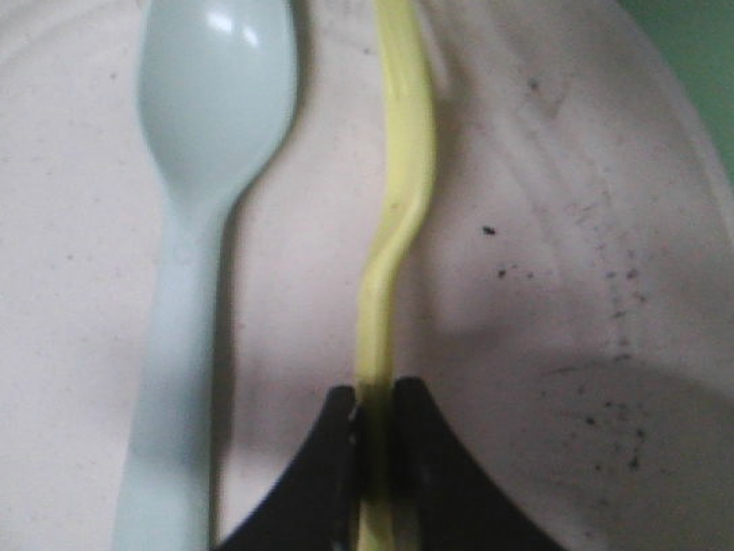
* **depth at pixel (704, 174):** 11 centimeters
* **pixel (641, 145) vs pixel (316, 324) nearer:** pixel (641, 145)
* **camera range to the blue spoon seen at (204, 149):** 13 centimeters
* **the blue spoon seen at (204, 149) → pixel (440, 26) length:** 5 centimeters
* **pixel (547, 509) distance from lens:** 14 centimeters
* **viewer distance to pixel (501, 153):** 14 centimeters
